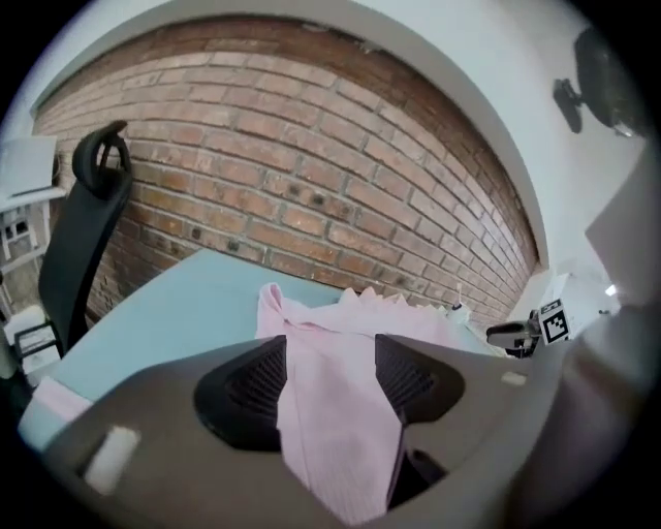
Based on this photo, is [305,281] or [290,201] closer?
[290,201]

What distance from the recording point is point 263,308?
0.226 m

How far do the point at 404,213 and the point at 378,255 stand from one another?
0.459 ft

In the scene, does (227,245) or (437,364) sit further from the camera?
(227,245)

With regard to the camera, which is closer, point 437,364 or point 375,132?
point 437,364

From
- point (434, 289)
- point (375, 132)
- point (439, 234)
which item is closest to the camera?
point (375, 132)

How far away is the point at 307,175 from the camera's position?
0.327 meters

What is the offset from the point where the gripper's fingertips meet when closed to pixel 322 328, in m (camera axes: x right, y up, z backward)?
(-0.018, -0.044, -0.112)

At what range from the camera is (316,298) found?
35.4cm

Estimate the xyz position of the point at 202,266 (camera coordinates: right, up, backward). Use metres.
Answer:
(-0.270, -0.007, -0.279)

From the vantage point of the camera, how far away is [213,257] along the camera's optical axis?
0.324 meters

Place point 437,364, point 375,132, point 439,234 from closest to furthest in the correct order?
point 437,364
point 375,132
point 439,234

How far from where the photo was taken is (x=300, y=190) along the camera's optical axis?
1.107 feet

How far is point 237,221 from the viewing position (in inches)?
13.28

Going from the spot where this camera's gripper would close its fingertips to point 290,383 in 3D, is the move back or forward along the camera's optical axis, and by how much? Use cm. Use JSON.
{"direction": "forward", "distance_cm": 2.9}

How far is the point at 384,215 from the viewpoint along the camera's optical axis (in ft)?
1.284

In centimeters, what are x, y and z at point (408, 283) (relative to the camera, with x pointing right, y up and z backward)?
(26.5, -7.0, -48.8)

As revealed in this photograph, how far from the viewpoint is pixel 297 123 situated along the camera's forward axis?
278 millimetres

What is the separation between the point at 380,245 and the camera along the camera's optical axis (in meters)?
0.421

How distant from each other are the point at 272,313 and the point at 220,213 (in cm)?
28.4

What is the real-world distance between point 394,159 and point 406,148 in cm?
5.3

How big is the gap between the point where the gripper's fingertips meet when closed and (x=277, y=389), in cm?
5.7

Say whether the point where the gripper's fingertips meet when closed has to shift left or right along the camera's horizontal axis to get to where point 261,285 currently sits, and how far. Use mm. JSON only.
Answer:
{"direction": "left", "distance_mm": 151}

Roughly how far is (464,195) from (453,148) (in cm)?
16.0

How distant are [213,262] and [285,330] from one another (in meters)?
0.245

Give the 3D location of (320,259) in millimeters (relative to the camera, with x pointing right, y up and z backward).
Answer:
(-23, 8, -408)

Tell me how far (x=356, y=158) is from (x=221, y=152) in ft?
1.048
